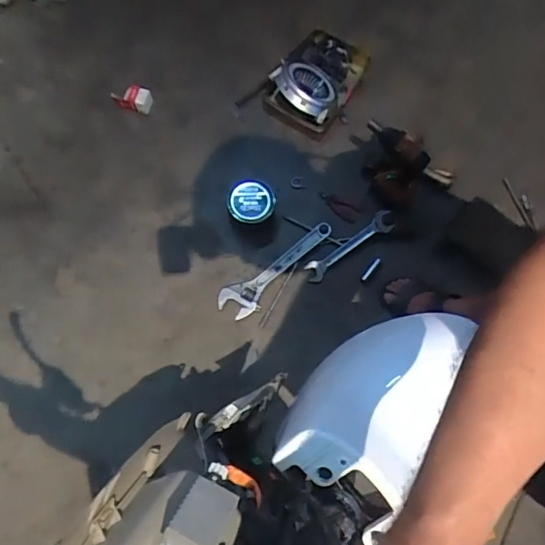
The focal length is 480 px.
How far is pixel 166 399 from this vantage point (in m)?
1.192

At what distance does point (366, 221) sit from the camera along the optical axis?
140.9 centimetres

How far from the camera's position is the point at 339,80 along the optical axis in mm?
1625

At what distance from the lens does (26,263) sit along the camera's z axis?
4.755 feet

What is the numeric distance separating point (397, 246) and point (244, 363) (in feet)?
1.778

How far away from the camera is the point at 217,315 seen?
1.321 m

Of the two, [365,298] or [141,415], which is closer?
[141,415]

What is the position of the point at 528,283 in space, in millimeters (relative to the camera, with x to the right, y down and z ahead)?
(179, 8, 339)

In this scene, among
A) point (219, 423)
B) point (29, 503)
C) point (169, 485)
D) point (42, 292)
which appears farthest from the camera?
point (42, 292)

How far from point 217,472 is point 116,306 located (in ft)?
3.024

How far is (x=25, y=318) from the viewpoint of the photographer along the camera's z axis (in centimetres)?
126.9

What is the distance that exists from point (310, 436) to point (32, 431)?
37.50 inches

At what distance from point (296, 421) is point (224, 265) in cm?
72.1

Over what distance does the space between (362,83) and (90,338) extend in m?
1.099

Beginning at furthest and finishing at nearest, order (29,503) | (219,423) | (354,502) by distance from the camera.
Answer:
(29,503) → (219,423) → (354,502)

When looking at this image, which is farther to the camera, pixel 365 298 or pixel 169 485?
pixel 365 298

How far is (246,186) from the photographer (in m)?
1.359

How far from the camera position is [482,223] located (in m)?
1.427

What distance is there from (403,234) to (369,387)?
783mm

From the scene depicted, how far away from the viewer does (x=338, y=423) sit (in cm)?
67.7

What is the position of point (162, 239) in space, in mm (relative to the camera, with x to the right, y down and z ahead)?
(-324, -96, 1422)

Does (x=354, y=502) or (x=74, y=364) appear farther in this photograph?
(x=74, y=364)

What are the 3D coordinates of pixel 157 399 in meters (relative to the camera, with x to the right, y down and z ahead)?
(-0.286, 0.315, 1.201)
